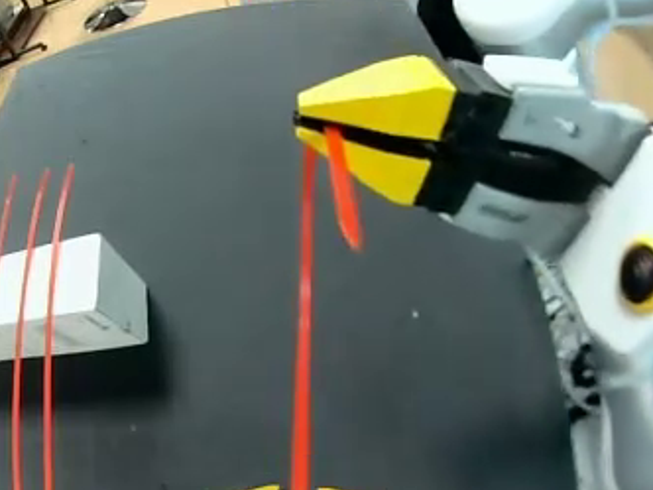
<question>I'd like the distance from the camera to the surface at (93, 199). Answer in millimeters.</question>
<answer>around 424 mm</answer>
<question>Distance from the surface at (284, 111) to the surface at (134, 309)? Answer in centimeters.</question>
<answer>around 28.9 cm</answer>
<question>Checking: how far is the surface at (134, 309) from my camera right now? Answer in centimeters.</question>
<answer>around 33.7 cm</answer>
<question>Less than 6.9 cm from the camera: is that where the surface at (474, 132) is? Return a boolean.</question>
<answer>false</answer>
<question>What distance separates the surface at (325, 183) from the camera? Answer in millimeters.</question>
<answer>around 439 mm</answer>
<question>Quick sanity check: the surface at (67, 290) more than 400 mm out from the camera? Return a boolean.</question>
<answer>false</answer>
